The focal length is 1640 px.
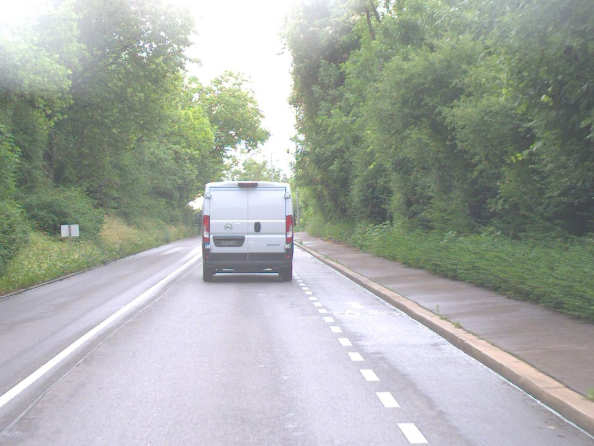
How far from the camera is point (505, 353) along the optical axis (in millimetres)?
15745

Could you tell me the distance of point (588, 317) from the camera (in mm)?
19673

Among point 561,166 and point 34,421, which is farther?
point 561,166

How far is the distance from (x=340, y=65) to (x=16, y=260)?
3278cm

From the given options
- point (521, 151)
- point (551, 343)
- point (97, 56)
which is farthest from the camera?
point (97, 56)

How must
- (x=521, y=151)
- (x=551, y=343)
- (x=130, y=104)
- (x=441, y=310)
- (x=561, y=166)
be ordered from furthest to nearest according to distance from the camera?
(x=130, y=104)
(x=521, y=151)
(x=561, y=166)
(x=441, y=310)
(x=551, y=343)

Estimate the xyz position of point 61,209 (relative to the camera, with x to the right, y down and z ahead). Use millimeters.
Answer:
(-8450, -470, 58600)

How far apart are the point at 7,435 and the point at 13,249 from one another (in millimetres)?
24192

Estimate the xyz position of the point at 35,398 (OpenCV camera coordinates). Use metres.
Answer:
(-2.17, 1.44, 13.55)

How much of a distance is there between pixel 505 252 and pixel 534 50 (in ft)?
25.3

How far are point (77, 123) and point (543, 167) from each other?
46594 mm

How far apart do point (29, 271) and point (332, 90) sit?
105ft

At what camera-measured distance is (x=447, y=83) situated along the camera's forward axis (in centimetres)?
3314

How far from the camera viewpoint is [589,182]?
25846 mm

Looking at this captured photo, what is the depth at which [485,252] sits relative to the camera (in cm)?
2857

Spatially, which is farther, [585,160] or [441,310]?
[585,160]

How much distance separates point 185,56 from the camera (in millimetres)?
78915

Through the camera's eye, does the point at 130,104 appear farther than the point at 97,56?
Yes

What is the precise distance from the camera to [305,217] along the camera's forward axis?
1399 inches

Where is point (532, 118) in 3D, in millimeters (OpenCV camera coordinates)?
(4007, -1763, 27908)

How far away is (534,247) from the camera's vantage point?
26.7 metres

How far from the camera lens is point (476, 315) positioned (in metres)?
20.9

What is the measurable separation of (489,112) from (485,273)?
279 centimetres
